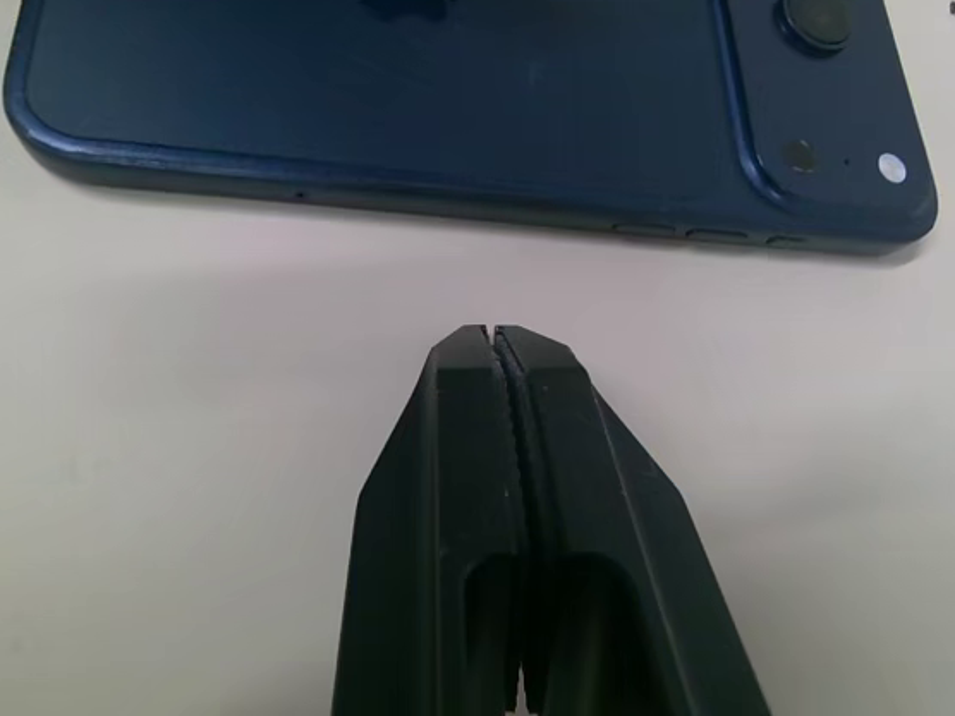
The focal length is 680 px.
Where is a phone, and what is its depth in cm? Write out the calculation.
Position in the image: (711, 102)
Edge pixels: (23, 6), (905, 86)
Size in pixels = √((905 - 23)² + (86 - 6)²) = 886 px
Physical size ≈ 17.8 cm
Distance from the camera = focal length · physical size / size in pixels = 680 · 17.8 / 886 = 13.7 cm
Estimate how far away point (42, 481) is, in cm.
9.9
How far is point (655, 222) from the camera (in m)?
0.13
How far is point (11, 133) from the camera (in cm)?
11.4
